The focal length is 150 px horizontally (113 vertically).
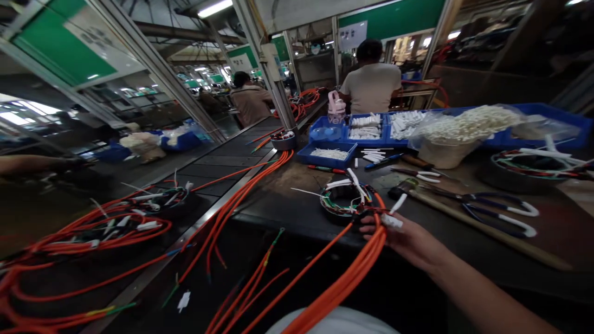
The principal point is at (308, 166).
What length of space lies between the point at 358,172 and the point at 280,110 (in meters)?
0.50

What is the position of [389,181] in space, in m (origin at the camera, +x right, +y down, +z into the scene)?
(0.245, 0.062, 0.439)

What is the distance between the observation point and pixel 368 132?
649 millimetres

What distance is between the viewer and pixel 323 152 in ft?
2.00

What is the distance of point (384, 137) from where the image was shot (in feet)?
1.83

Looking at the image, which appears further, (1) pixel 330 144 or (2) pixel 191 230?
(1) pixel 330 144

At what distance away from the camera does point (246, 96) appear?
4.838 feet

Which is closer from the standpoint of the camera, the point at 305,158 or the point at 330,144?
the point at 305,158

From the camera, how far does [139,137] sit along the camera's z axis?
0.86 meters

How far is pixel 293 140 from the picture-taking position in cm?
69.0

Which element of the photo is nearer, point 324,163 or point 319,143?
point 324,163

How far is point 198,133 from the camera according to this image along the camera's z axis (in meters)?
0.97

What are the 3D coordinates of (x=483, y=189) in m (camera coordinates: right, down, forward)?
(0.438, 0.078, 0.364)

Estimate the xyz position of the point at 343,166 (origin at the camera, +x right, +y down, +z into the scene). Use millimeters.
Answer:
(119, 1, 495)

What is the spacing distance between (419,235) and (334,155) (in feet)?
1.38

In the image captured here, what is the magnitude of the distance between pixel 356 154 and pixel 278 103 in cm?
44.8

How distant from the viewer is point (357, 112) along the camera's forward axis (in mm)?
1380

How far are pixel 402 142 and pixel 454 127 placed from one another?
179 mm

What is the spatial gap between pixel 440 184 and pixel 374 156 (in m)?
0.22

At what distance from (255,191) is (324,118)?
0.59m

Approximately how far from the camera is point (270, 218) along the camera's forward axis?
441 mm
